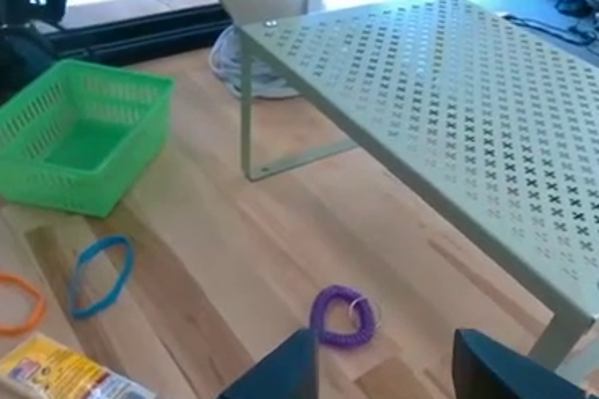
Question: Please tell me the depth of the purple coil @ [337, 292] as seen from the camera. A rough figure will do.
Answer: 15 in

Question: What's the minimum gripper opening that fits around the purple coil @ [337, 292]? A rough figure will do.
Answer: 2 in

